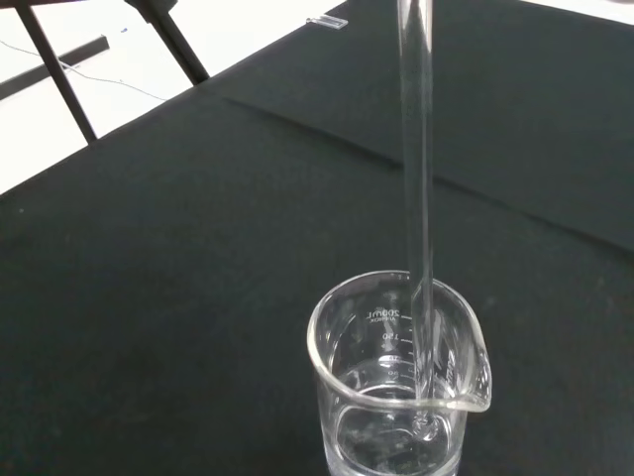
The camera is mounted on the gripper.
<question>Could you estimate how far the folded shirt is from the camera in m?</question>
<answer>not in this picture</answer>
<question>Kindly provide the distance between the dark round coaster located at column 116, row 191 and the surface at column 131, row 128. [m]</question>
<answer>not in view</answer>
